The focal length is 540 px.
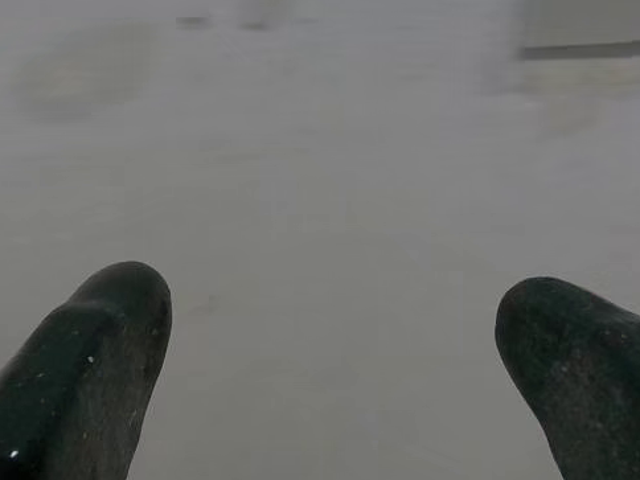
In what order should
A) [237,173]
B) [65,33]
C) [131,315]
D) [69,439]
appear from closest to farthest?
[69,439] < [131,315] < [65,33] < [237,173]

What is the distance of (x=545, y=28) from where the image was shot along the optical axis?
0.32 m

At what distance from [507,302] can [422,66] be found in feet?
0.81

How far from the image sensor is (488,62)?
0.32 metres

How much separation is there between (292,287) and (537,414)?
0.910ft

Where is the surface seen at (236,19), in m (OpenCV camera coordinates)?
(-0.045, -0.119, 0.289)

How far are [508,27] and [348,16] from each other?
9.5 centimetres

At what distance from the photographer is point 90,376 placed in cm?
6.5

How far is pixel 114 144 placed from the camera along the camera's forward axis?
1.000 feet

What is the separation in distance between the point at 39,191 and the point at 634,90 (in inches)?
14.64

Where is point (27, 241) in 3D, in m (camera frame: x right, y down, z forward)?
(-0.178, 0.001, 0.318)

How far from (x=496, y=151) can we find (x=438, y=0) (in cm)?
10.1

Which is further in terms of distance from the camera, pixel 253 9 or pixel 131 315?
pixel 253 9

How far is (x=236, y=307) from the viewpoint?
14.23 inches

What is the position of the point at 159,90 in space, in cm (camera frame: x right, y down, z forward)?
(-9.0, -8.3, 29.7)

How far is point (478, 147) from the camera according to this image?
1.134 ft

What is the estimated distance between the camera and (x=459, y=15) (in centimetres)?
30.9

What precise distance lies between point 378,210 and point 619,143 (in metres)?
0.17

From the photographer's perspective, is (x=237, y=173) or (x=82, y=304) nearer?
(x=82, y=304)

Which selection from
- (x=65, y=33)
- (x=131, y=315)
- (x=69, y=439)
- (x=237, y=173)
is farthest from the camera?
(x=237, y=173)

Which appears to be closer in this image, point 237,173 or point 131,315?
point 131,315

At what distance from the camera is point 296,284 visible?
36.3cm

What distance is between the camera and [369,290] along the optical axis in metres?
0.38
